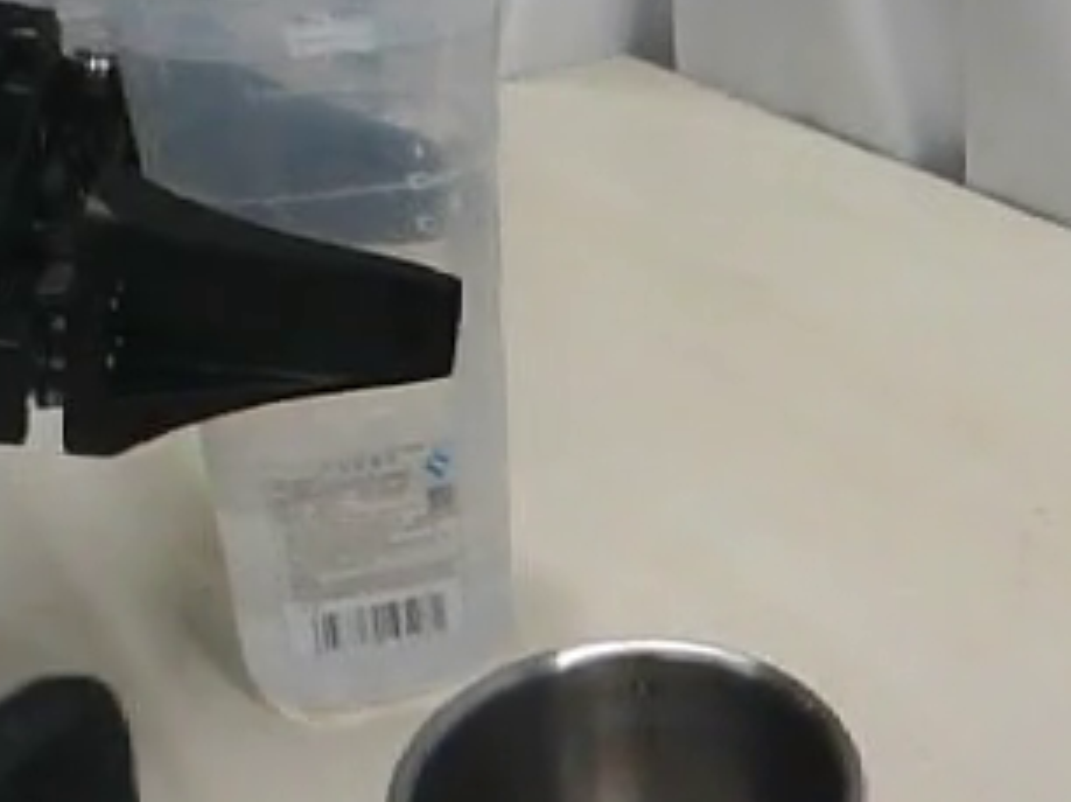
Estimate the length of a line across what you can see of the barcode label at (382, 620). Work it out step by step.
Actual size ≈ 3.1 cm
Edge pixels: (312, 631), (453, 610)
Apparent size = √((453 − 312)² + (631 − 610)²) = 143 px
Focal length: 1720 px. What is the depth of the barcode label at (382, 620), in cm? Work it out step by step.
Depth = focal length × actual size / apparent size = 1720 × 3.1 / 143 = 37.3 cm
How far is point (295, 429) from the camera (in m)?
0.353
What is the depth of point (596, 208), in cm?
67.0
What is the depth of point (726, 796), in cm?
29.4
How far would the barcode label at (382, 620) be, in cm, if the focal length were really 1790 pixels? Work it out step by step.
Depth = focal length × actual size / apparent size = 1790 × 3.1 / 143 = 38.8 cm
